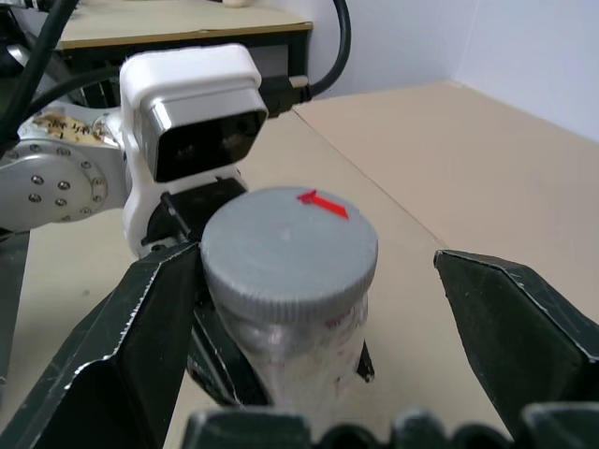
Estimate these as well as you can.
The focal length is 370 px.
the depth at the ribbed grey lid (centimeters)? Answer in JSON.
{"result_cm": 9.6}
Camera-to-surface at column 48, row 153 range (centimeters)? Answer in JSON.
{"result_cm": 18.2}
